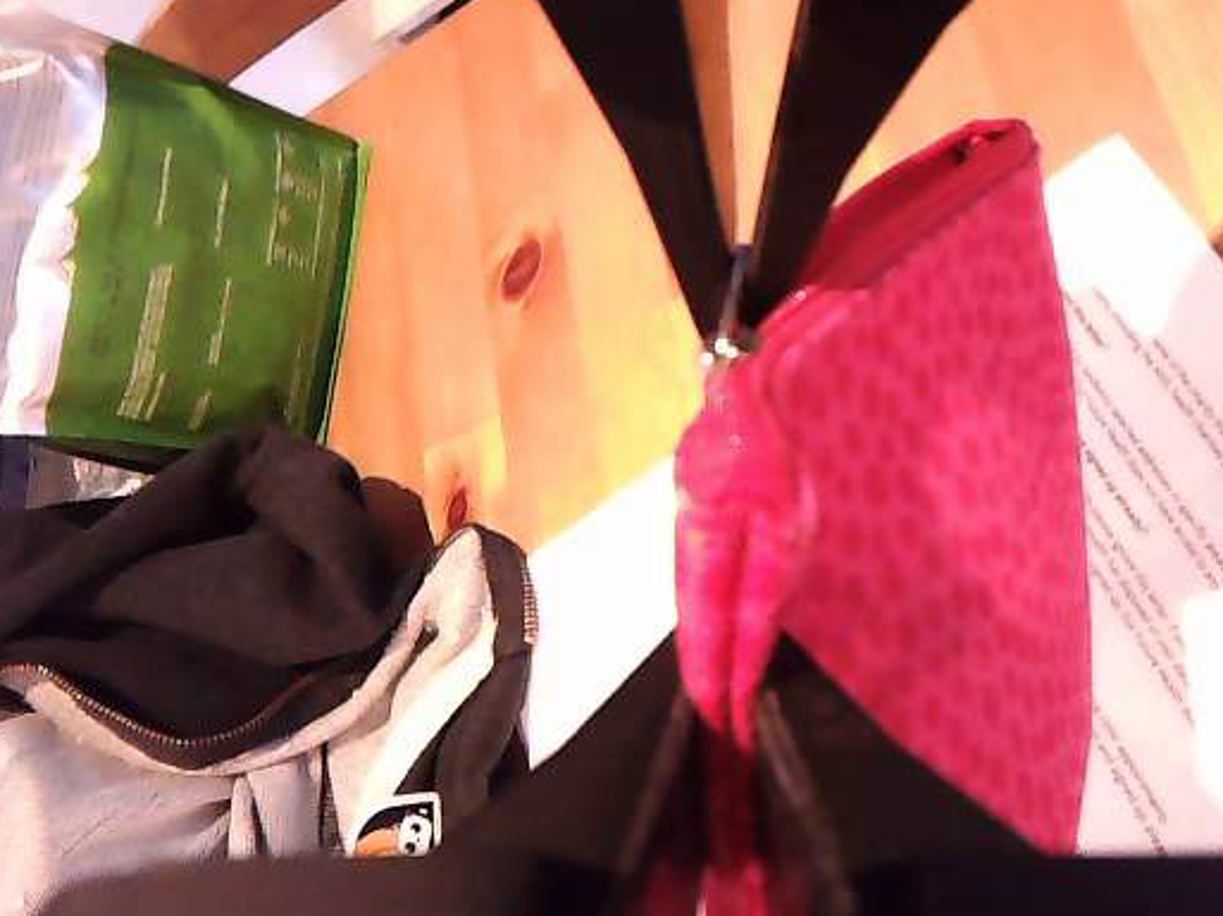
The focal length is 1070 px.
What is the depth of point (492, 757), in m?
0.402
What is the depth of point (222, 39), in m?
0.659
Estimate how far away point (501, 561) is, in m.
0.434
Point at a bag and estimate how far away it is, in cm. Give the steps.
Location: (134, 242)
Endpoints: (81, 448), (142, 52)
Size in the image = √((142 - 81)² + (448 - 52)²) = 401 px
Actual size ≈ 17.0 cm
Distance from the camera = focal length × actual size / size in the image = 1070 × 17.0 / 401 = 45.4 cm
